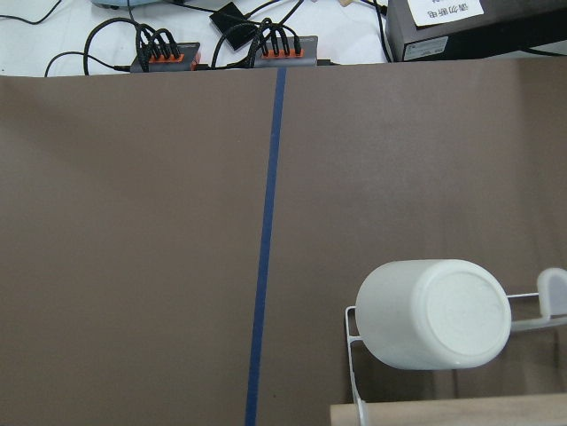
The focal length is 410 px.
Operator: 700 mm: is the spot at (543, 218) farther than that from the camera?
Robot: No
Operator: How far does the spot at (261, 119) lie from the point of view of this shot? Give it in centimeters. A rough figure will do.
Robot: 45 cm
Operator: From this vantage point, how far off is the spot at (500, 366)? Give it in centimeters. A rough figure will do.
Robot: 35 cm
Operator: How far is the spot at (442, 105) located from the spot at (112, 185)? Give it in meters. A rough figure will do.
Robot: 0.37 m
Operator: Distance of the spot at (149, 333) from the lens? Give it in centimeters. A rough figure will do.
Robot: 40 cm
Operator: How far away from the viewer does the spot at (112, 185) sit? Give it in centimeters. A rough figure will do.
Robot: 46 cm
